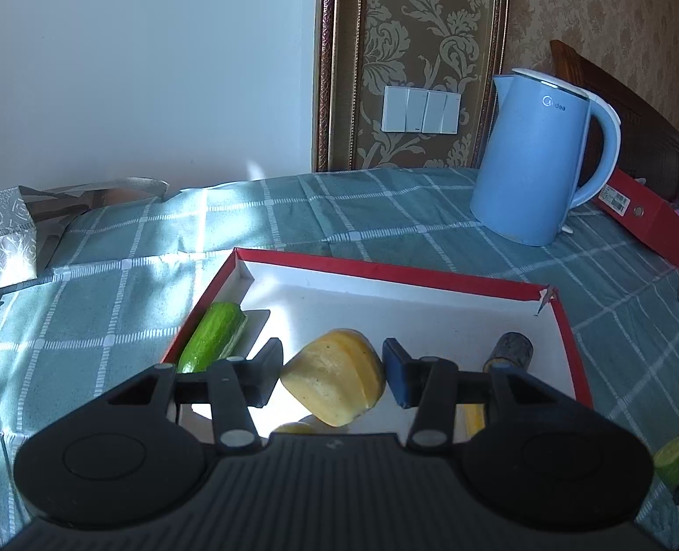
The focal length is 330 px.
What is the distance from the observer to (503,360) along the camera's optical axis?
0.702 feet

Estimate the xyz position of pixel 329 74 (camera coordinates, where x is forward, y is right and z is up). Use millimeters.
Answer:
(459, -15, 323)

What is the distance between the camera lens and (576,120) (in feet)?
0.989

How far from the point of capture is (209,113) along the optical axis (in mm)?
483

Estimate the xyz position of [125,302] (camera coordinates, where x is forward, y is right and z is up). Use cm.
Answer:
(27.6, -21.3, -2.9)

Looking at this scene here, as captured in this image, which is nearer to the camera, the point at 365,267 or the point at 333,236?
the point at 365,267

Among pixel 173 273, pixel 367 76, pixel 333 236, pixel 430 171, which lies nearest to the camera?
pixel 173 273

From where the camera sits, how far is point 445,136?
0.614 m

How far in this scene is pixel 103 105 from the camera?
0.404 metres

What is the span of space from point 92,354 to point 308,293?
213mm

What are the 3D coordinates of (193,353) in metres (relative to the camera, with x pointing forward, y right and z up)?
(0.209, -0.102, -0.056)

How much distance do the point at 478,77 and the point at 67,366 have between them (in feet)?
2.625

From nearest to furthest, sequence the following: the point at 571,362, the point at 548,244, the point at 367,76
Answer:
the point at 571,362 → the point at 548,244 → the point at 367,76

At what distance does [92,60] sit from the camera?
345 millimetres

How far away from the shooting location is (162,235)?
1.191 feet

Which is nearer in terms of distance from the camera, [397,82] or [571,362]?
[571,362]

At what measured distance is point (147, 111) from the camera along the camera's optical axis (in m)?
0.444

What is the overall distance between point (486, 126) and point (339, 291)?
1.862ft

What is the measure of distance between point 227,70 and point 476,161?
0.557 m

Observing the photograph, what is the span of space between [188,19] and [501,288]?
587mm

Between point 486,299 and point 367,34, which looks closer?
point 486,299

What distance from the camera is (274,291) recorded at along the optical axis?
1.004 feet

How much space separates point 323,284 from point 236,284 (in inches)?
3.22
